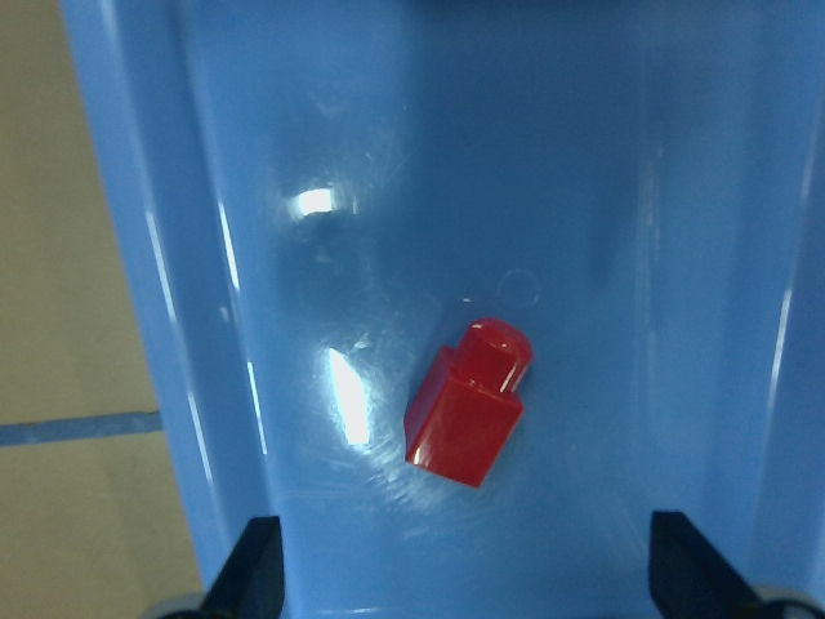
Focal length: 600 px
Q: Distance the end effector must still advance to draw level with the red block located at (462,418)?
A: 2.0 inches
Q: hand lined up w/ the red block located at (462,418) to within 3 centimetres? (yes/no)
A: yes
